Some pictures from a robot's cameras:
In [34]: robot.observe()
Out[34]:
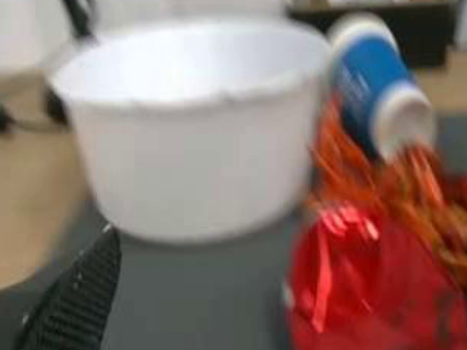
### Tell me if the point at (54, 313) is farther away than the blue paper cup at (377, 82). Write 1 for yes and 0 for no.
0

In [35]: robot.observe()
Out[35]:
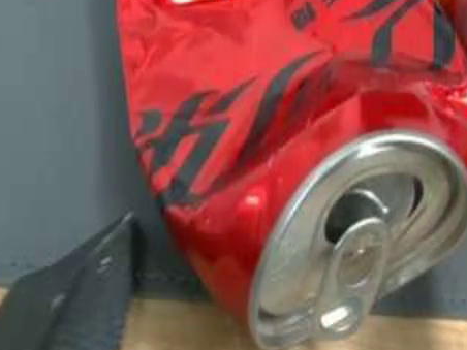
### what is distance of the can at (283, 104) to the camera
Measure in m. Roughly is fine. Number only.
0.11

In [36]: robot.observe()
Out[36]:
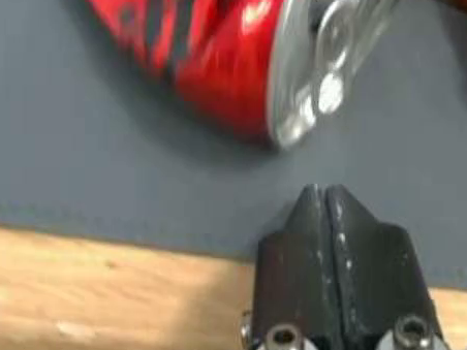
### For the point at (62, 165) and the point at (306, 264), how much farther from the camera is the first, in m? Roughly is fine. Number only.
0.02

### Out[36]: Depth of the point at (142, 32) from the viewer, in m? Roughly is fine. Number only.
0.14

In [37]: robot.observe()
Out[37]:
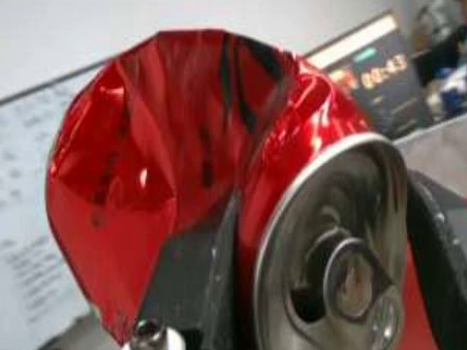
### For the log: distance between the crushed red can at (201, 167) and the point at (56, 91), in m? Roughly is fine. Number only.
2.69

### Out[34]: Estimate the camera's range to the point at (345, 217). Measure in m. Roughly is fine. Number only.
0.29

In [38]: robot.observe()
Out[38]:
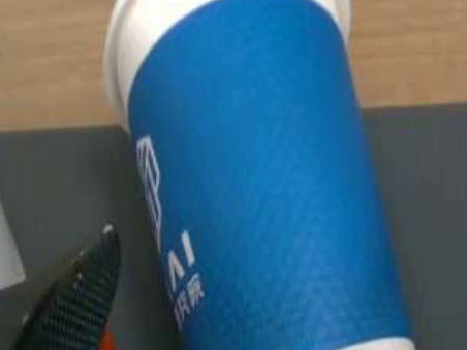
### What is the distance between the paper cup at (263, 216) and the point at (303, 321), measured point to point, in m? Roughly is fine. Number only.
0.02

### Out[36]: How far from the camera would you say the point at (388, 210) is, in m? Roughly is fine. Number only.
0.13

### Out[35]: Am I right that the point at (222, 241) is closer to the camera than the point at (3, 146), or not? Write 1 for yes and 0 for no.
1

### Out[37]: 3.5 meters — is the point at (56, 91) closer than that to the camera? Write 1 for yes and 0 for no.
1

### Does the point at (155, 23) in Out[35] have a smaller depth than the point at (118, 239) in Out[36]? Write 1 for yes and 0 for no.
0

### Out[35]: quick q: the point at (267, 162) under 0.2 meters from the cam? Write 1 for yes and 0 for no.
1

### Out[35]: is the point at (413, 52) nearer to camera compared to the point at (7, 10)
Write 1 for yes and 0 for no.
1

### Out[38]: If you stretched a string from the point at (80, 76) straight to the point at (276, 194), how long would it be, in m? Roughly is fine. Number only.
0.19

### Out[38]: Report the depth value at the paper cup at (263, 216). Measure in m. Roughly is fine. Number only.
0.13

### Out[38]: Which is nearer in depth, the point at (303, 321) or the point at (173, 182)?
point at (303, 321)

